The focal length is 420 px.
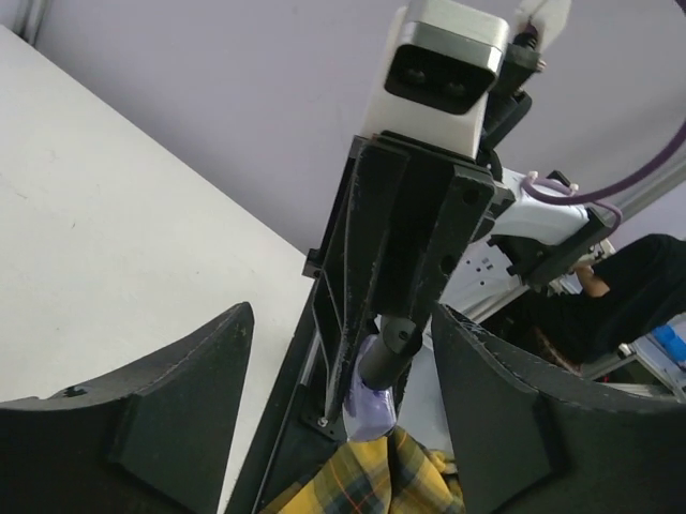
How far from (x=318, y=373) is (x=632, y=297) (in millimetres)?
1538

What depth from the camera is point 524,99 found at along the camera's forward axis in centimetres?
24.7

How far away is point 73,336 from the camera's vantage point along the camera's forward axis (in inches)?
18.39

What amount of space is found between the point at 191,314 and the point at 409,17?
20.51 inches

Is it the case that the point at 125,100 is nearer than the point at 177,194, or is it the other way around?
the point at 177,194

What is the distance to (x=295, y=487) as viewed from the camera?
0.480 m

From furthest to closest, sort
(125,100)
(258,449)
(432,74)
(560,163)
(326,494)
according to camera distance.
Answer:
(125,100) > (560,163) > (258,449) > (326,494) > (432,74)

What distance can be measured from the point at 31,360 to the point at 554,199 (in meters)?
0.557

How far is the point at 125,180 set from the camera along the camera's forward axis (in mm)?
671

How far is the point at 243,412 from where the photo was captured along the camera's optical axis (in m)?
0.546

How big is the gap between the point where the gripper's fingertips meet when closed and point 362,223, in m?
0.057

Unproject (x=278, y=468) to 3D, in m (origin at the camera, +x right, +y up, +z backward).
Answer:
(-0.085, -0.258, -0.527)

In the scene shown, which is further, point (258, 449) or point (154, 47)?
point (154, 47)

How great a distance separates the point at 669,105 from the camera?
2.184 ft

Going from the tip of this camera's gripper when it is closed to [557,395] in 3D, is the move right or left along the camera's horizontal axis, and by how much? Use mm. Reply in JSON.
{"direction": "right", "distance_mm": 38}

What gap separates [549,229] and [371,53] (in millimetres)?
438

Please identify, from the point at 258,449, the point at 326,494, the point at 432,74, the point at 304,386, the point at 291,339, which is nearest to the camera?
the point at 432,74

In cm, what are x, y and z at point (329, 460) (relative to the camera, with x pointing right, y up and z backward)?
(-1.9, -24.5, -51.9)

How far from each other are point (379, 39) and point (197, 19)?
0.314 m

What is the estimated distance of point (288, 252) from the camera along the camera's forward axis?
83.6cm

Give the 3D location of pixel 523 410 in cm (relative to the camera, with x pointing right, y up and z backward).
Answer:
(3.1, -2.5, -7.2)

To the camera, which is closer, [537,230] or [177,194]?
[537,230]

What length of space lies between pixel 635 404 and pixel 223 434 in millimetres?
96

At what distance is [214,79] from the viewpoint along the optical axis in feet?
2.492

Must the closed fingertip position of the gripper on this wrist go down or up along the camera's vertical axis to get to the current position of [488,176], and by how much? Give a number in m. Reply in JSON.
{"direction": "up", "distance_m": 0.057}

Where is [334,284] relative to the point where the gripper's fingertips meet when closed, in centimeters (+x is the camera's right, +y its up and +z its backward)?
(-0.4, 0.6, -7.3)

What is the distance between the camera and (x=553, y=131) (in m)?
0.710
